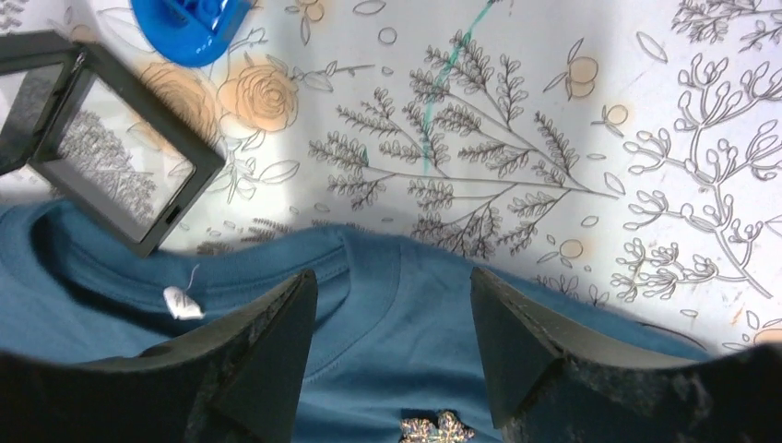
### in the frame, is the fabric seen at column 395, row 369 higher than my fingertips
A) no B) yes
A) no

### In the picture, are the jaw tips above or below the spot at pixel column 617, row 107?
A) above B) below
B) below

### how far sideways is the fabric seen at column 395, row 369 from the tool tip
Right 0.001 metres.

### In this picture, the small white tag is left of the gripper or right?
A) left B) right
A) left

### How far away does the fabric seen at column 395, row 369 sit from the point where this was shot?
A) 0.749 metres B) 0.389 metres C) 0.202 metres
C) 0.202 metres

